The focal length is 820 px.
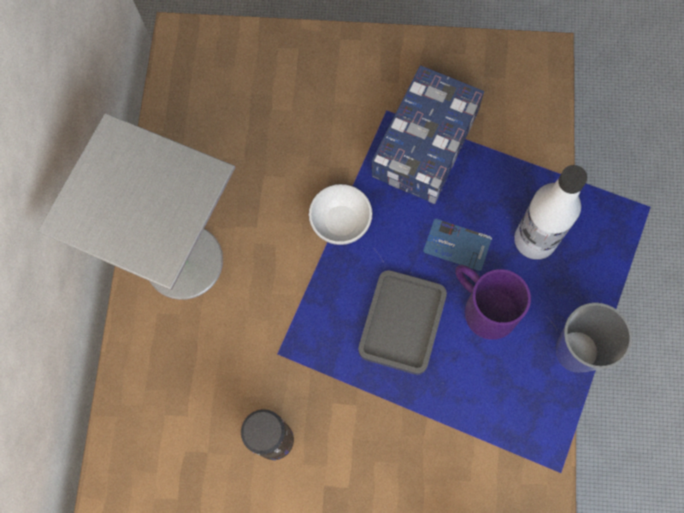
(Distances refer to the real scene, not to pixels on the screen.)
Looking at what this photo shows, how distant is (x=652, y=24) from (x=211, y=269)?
1.47 meters

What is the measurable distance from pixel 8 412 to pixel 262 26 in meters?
0.69

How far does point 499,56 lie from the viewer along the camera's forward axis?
126.4 cm

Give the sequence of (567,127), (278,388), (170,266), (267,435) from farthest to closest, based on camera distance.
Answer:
(567,127), (278,388), (267,435), (170,266)

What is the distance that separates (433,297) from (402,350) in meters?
0.09

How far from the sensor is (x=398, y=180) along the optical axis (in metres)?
1.18

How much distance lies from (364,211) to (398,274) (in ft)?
0.35

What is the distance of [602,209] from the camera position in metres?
1.18

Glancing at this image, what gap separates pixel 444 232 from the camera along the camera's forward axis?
118.0cm

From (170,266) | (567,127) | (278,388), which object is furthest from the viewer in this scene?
(567,127)

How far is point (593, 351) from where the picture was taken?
3.672 feet

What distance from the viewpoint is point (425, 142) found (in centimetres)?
115.4

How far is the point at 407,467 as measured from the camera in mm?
1089

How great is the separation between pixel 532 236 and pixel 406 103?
10.32 inches

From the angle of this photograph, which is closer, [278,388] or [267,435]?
[267,435]

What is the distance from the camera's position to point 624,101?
202.5 cm

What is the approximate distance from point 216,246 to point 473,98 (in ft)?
1.39

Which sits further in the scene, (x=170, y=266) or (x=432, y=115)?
(x=432, y=115)

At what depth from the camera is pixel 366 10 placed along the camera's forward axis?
212.3 cm

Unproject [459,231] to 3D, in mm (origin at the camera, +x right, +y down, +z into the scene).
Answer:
(169, -36, 1179)

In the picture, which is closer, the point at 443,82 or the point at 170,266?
the point at 170,266

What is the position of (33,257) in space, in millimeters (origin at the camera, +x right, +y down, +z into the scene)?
(-374, 2, 996)

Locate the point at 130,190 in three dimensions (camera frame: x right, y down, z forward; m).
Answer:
(-0.242, -0.076, 0.939)
